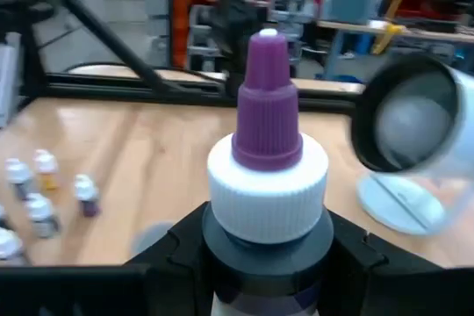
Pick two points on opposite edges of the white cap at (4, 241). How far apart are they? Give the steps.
Physical size: about 2.3 cm
Opposite edges: (4, 229), (4, 258)
Apparent size = 258 - 229 = 29 px
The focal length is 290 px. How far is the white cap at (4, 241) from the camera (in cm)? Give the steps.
Distance = focal length * physical size / apparent size = 290 * 2.3 / 29 = 23.0 cm
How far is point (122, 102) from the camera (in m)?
0.517
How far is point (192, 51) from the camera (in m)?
2.051
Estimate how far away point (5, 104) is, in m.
0.425
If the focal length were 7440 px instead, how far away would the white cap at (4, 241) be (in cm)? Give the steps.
Distance = focal length * physical size / apparent size = 7440 * 2.3 / 29 = 590.1 cm
